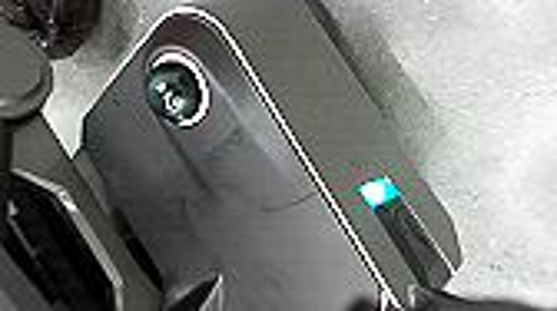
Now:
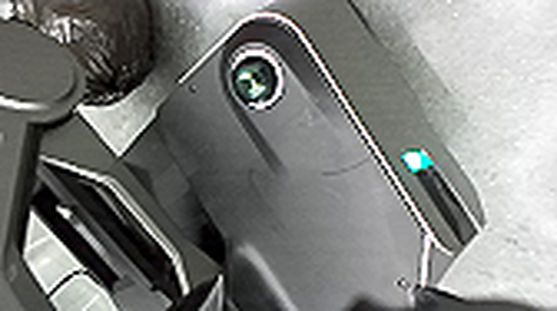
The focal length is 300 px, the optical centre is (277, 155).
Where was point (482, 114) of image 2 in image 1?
[464, 129]
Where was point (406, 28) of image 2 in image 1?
[379, 32]
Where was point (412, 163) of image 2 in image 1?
[371, 196]
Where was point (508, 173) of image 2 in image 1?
[492, 195]
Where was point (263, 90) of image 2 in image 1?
[183, 107]
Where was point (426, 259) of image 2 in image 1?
out of view
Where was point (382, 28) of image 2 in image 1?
[354, 31]
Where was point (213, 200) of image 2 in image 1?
[147, 229]
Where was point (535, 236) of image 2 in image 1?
[521, 263]
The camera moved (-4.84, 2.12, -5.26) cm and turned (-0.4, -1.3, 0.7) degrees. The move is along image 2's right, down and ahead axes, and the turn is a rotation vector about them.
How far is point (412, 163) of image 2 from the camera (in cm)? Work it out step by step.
In image 1: (371, 196)
Lens distortion: small
With the camera's turn undone = (371, 196) rotated by (0.4, 1.3, -0.7) degrees = (379, 193)
Parallax in x = 379 − 412 = -33 px
Pixels from centre = 379 − 277 = 102 px
Depth = (focal length × move right − pixels from centre × move ahead) ÷ parallax = (300 × (-4.84) − 102 × (-5.26)) ÷ (-33) = (-1452 − (-536.52)) ÷ (-33) = -915.48 ÷ (-33) = 27.7 cm
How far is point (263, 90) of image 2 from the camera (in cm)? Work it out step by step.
In image 1: (183, 107)
Lens distortion: small
With the camera's turn undone = (183, 107) rotated by (0.4, 1.3, -0.7) degrees = (190, 106)
Parallax in x = 190 − 263 = -73 px
Pixels from centre = 190 − 277 = -87 px
Depth = (focal length × move right − pixels from centre × move ahead) ÷ parallax = (300 × (-4.84) − (-87) × (-5.26)) ÷ (-73) = (-1452 − 457.62) ÷ (-73) = -1909.62 ÷ (-73) = 26.2 cm
